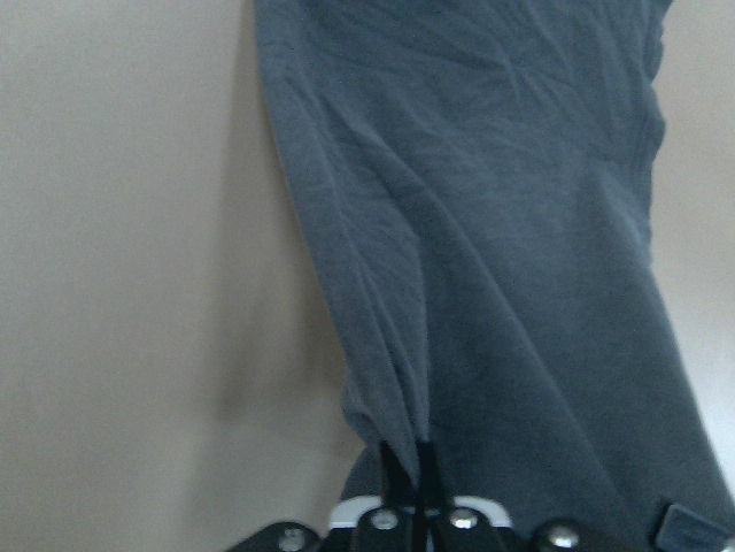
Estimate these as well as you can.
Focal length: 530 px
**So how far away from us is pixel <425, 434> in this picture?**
Approx. 22.9 centimetres

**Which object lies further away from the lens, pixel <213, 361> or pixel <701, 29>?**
Pixel <701, 29>

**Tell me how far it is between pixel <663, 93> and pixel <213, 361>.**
Approx. 41.6 centimetres

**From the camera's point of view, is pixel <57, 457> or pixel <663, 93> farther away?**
Pixel <663, 93>

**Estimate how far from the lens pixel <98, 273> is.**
Approx. 20.9 centimetres

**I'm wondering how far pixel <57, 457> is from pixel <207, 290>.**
Approx. 8.2 centimetres

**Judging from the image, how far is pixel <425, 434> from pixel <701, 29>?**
Approx. 48.5 centimetres

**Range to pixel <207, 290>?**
Approx. 22.9 centimetres

